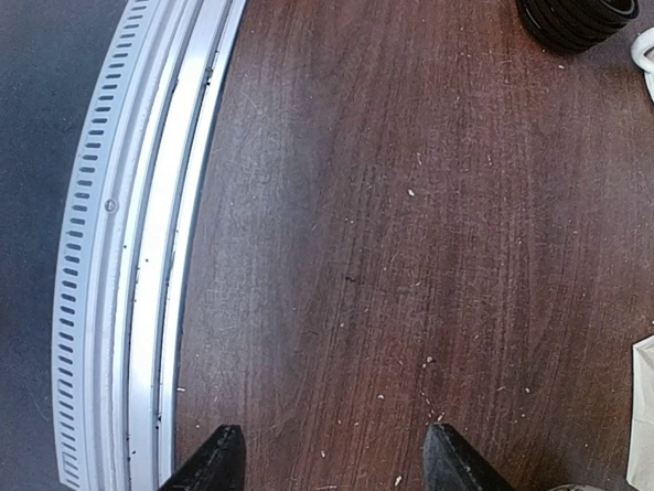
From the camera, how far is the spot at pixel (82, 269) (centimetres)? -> 26.6 centimetres
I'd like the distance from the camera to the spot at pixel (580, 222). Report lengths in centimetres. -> 25.8 centimetres
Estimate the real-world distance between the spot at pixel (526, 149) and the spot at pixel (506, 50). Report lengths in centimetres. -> 9.3 centimetres
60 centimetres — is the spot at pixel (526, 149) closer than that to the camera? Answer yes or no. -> yes
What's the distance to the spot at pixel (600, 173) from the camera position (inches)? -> 10.2 inches
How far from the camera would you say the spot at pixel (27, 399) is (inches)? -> 10.2 inches
